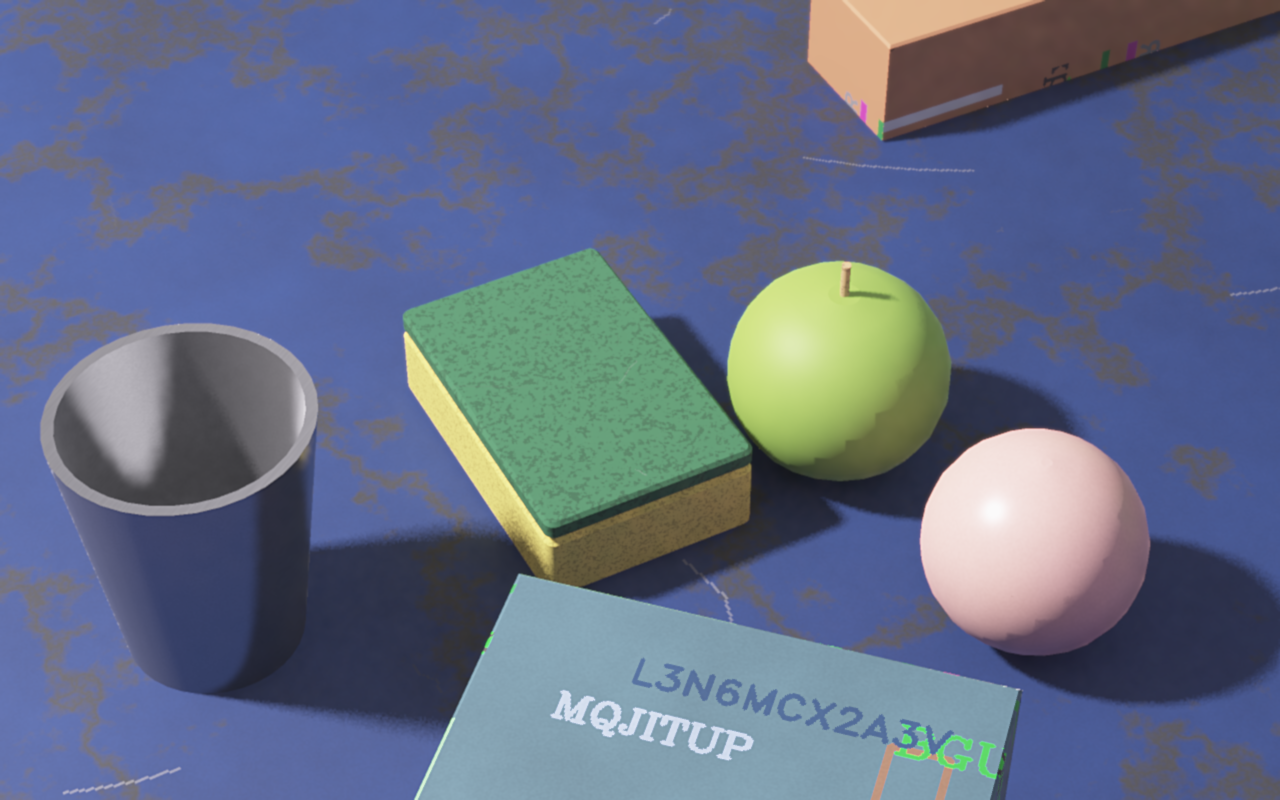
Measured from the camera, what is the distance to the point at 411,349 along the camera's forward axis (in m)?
0.707

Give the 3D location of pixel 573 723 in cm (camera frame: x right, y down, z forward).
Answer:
(-1.4, 6.8, 53.5)

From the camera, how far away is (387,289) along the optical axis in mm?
755

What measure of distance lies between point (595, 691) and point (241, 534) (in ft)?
0.347

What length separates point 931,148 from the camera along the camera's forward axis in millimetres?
803

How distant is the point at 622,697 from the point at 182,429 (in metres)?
0.164

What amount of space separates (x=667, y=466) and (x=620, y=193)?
0.150 meters

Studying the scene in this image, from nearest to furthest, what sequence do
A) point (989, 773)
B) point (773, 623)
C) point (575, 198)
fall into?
1. point (989, 773)
2. point (773, 623)
3. point (575, 198)

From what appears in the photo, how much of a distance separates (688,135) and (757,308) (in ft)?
0.466

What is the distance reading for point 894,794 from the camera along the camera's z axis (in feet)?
1.711

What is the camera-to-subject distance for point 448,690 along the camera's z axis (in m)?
0.645

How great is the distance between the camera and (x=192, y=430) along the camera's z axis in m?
0.647

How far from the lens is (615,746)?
0.530m

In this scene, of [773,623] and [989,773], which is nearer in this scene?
[989,773]

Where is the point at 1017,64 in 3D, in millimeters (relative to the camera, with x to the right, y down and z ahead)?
(120, -106, 811)

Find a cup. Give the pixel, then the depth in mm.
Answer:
(185,445), 650 mm

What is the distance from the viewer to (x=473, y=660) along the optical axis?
65.2 centimetres
